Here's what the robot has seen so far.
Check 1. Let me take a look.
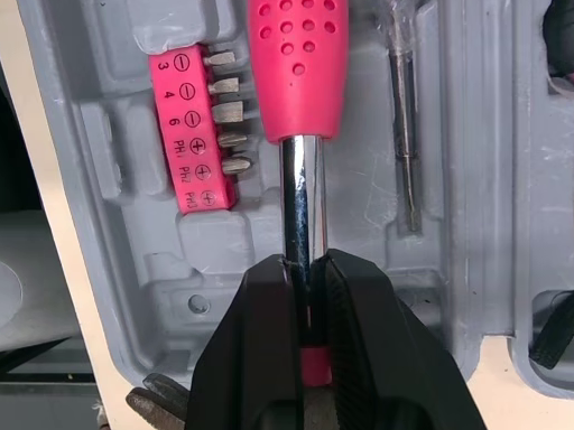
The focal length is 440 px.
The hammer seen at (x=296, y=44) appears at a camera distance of 90 millimetres.
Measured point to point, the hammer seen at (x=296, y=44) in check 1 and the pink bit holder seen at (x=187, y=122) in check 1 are 50 millimetres apart.
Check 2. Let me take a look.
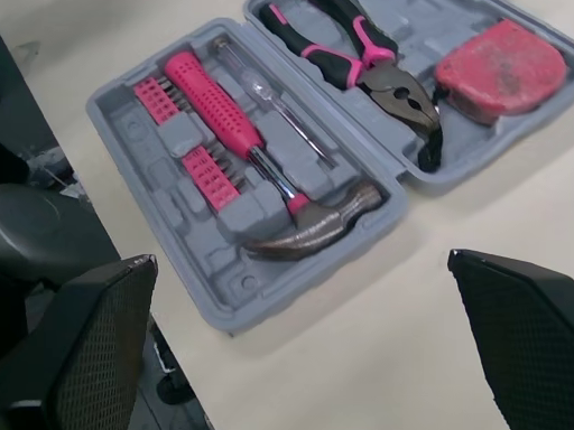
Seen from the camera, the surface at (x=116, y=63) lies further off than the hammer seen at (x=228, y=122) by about 75 millimetres.
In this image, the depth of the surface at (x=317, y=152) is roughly 259 millimetres.
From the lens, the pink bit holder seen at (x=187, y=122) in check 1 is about 129 millimetres away.
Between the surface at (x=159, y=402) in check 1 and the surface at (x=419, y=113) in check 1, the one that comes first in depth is the surface at (x=159, y=402) in check 1.
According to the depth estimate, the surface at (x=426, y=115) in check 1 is 122 millimetres from the camera.
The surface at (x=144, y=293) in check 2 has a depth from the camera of 94 millimetres.
